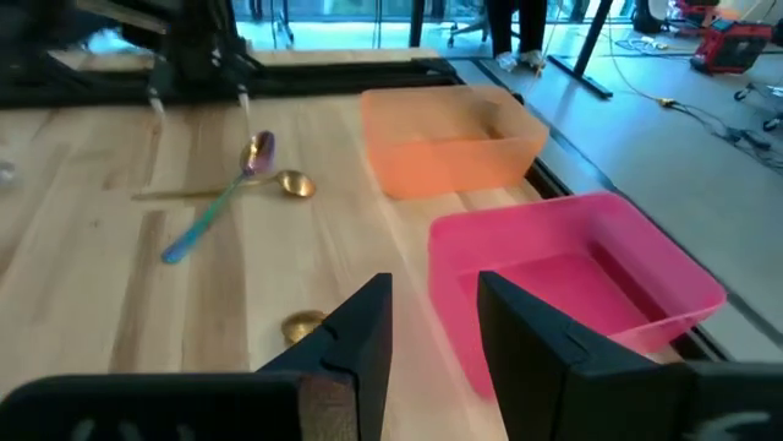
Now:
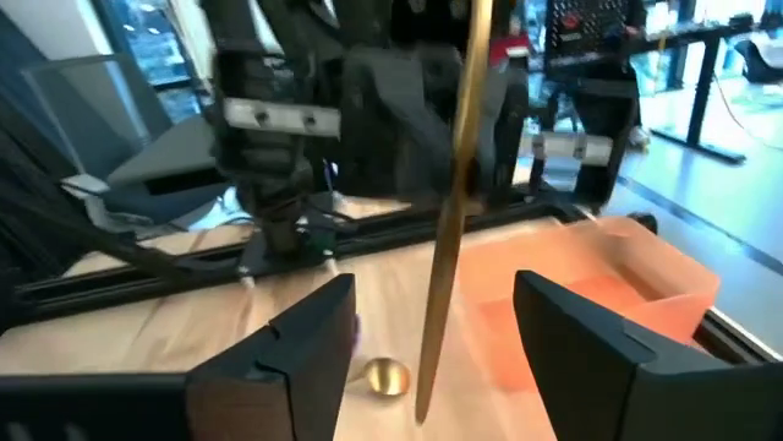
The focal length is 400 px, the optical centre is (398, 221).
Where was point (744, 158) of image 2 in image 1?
[611, 95]
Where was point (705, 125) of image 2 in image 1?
[591, 61]
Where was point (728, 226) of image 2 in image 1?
[585, 148]
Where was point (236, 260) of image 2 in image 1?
[144, 82]
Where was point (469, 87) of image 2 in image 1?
moved
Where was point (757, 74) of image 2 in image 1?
[642, 20]
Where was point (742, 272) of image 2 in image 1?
[584, 186]
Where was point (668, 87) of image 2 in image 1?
[571, 19]
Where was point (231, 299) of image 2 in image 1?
[140, 118]
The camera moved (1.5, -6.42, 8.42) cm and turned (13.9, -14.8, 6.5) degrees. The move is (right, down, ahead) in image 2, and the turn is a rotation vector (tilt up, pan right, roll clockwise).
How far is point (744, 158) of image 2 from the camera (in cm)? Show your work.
Same point in image 1: (611, 95)
Lens distortion: small
Without the rotation = (611, 95) rotated by (-13.9, 14.8, -6.5) degrees = (736, 151)
Shift in x = 736 - 744 = -8 px, too small to triangulate
Estimated depth ≈ 244.3 cm
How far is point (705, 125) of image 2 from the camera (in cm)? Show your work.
Same point in image 1: (591, 61)
Lens distortion: small
Without the rotation = (591, 61) rotated by (-13.9, 14.8, -6.5) degrees = (700, 121)
Shift in x = 700 - 705 = -5 px, too small to triangulate
Estimated depth ≈ 295.5 cm
